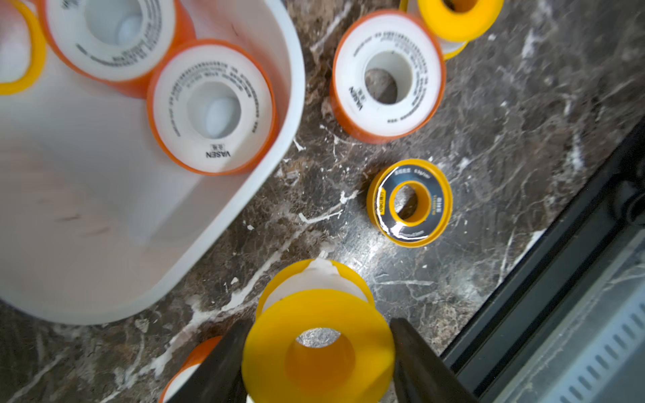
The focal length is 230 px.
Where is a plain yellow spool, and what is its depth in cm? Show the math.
Pixel: (314, 324)
Opposite edges: (249, 331), (390, 331)
Size in the image = 390 - 249 = 141 px
Actual size ~ 5.1 cm
Depth = focal length * actual size / size in the image = 230 * 5.1 / 141 = 8.3 cm
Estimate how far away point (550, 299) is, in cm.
18.5
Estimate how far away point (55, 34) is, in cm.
12.2
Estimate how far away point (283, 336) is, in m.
0.081
